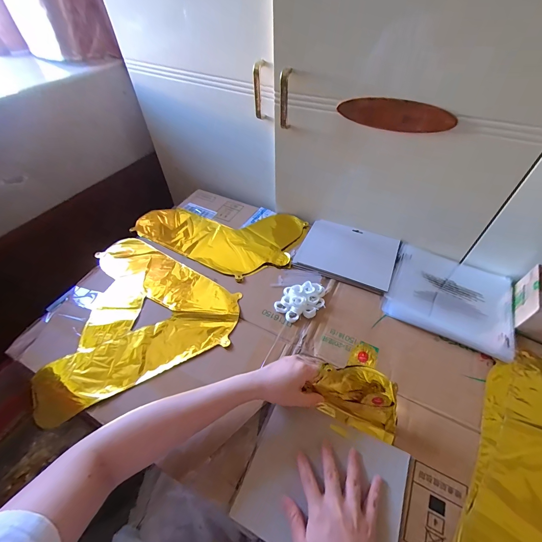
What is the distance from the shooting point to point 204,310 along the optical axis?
0.540 meters

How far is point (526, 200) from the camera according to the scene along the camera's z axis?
51.8cm

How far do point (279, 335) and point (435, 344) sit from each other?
0.915 feet

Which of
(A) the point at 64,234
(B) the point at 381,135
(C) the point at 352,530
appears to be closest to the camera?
(C) the point at 352,530

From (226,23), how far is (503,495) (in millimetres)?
1563

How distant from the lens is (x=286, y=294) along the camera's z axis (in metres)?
0.553

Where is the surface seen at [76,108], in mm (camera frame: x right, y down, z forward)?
(-593, -496, 838)

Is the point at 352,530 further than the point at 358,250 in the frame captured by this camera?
No

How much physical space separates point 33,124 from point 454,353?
1102mm

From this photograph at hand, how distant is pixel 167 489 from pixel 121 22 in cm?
115.1

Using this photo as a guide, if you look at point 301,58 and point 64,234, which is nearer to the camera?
point 301,58

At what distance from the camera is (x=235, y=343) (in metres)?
0.497

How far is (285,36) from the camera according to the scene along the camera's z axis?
495 mm

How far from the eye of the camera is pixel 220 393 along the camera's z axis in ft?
1.184

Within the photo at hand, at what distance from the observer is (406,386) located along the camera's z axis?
44.4cm

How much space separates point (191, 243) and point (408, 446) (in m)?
0.578

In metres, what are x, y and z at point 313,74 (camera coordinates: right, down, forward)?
(0.087, -0.399, 0.557)

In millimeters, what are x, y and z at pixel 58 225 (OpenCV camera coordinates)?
(-711, -153, 919)

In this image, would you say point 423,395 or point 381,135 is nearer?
point 423,395

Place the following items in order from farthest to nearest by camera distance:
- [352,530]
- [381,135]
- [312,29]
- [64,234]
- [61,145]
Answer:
[64,234]
[61,145]
[381,135]
[312,29]
[352,530]

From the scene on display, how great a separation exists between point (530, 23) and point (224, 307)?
770mm

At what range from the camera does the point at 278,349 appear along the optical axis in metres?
0.487

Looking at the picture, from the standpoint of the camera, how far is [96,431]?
0.329 metres
